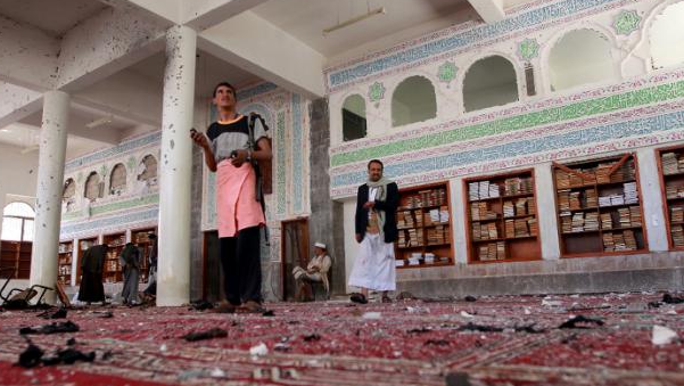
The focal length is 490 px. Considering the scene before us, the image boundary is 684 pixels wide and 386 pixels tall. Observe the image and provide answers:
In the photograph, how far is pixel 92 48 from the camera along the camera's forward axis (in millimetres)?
7546

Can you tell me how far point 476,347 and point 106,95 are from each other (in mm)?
9861

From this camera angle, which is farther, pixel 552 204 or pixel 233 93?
pixel 552 204

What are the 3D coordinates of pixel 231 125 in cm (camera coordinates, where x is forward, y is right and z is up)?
(333, -74, 45)

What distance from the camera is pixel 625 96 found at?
639 centimetres

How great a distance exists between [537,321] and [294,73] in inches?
285

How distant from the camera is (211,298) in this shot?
9907mm

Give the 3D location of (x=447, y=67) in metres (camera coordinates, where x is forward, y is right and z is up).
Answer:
(7.81, 1.68, 1.98)

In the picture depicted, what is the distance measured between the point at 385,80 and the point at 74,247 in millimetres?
9885

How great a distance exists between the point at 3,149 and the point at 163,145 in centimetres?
1104

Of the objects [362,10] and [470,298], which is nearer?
[470,298]

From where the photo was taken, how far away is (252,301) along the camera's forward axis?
3.13 meters

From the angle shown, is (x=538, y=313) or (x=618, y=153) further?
(x=618, y=153)

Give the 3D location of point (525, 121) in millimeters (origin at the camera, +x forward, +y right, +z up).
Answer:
(7035, 2620, 1024)

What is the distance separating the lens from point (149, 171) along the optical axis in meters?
11.9

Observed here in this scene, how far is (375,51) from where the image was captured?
8579 millimetres

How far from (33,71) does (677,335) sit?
9.07m

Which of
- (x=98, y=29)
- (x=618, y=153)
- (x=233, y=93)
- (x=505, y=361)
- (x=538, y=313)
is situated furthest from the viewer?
(x=98, y=29)

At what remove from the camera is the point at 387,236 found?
499 centimetres

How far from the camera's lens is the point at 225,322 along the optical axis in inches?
89.3

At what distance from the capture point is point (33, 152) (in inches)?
579

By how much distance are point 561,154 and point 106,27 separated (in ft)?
22.4

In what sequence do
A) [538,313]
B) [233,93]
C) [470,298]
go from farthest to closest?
[470,298], [233,93], [538,313]
